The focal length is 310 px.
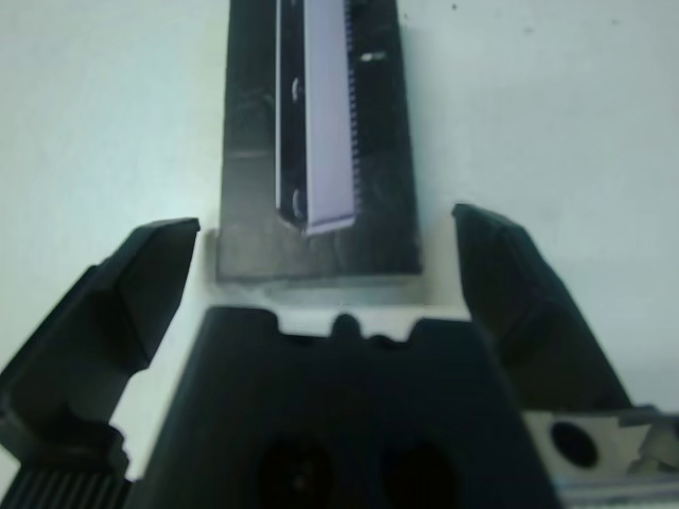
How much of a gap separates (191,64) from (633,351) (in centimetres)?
23.3

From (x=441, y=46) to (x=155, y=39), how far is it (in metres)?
0.14

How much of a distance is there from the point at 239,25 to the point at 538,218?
0.15 m

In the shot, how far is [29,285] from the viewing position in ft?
0.47

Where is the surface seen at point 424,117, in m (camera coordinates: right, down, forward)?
(0.045, -0.062, 0.140)

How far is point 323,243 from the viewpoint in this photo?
110mm

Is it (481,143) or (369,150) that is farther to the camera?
(481,143)

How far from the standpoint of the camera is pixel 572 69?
13.9cm

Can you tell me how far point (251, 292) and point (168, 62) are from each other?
125mm

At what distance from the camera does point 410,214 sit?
0.356 feet

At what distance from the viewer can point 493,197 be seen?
0.434ft

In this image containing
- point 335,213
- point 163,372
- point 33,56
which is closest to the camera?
point 335,213

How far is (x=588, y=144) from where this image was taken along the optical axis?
5.25 inches

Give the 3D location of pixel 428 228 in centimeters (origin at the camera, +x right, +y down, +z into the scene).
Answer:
(4.4, -1.2, 13.3)

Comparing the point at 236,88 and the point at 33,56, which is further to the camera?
the point at 33,56

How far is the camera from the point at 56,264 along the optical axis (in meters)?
0.14

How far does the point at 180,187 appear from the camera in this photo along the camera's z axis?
14.5cm

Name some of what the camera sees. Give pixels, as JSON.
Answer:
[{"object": "lid", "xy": [316, 139]}]
